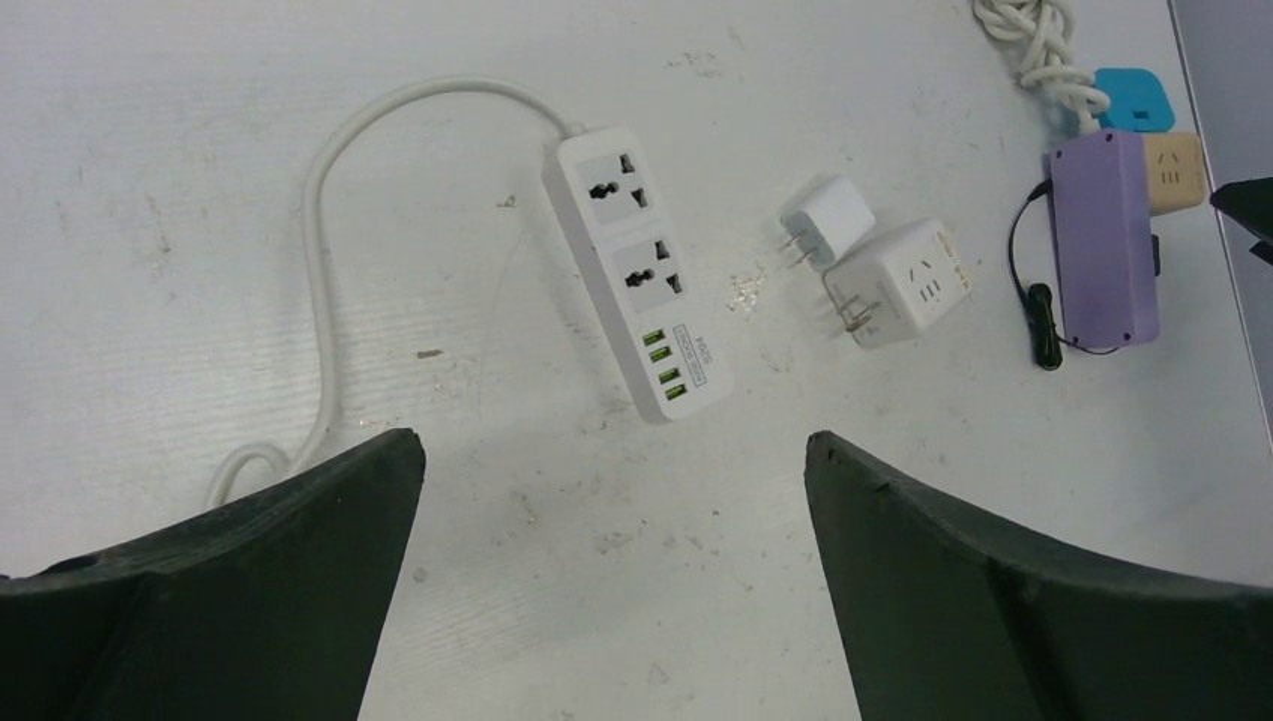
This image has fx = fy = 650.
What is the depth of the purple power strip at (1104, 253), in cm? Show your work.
Real size: about 15.7 cm
Edge pixels: (1094, 133), (1112, 346)
Size in the image = sqrt((1112 - 1094)^2 + (346 - 133)^2) = 214 px
Depth = focal length * real size / size in the image = 650 * 15.7 / 214 = 47.7 cm
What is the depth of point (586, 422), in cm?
35.8
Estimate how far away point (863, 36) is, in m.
0.46
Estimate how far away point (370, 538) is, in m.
0.12
